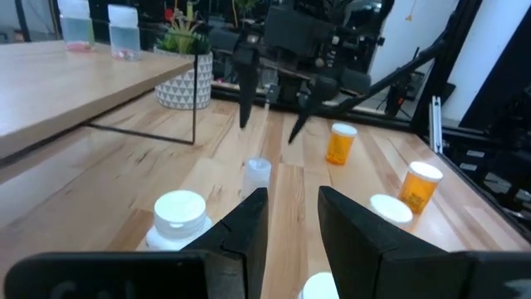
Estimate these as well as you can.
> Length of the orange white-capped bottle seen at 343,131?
0.073 m
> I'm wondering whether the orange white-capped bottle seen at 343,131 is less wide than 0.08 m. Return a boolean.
true
